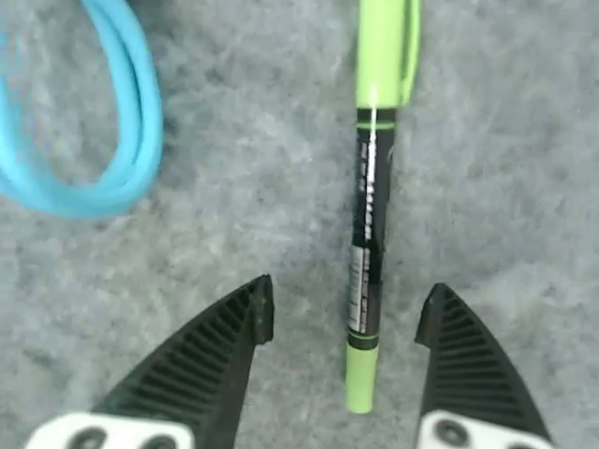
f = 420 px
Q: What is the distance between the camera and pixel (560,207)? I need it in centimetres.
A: Around 14.1 cm
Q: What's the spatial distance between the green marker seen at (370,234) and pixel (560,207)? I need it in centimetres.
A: Around 6.7 cm
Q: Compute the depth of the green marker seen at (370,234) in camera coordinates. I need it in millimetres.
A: Around 126 mm
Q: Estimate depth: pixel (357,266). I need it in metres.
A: Around 0.130 m
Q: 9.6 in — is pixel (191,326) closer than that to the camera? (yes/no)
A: Yes
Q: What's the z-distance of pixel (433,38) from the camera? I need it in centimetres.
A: Around 12.3 cm
